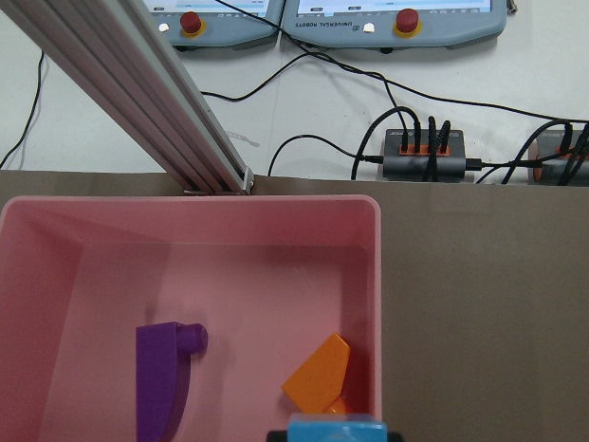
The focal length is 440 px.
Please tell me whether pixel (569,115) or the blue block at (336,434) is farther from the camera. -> pixel (569,115)
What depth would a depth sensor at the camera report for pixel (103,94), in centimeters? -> 29.4 centimetres
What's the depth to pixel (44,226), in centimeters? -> 41.6 centimetres
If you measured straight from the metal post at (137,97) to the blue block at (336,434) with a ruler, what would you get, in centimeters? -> 24.7 centimetres
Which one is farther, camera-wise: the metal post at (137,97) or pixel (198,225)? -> pixel (198,225)
